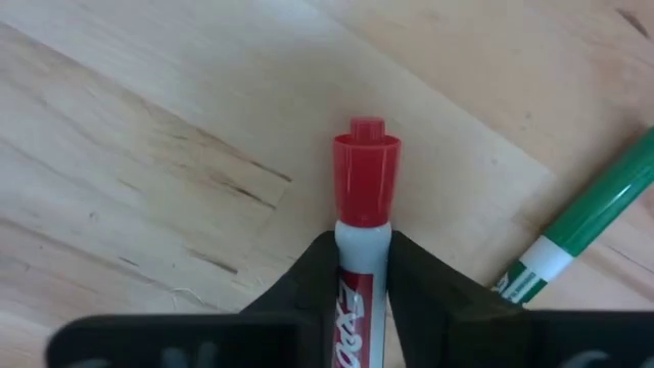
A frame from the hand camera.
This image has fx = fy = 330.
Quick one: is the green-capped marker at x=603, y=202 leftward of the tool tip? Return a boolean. false
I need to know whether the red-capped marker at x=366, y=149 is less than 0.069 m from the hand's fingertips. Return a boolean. true
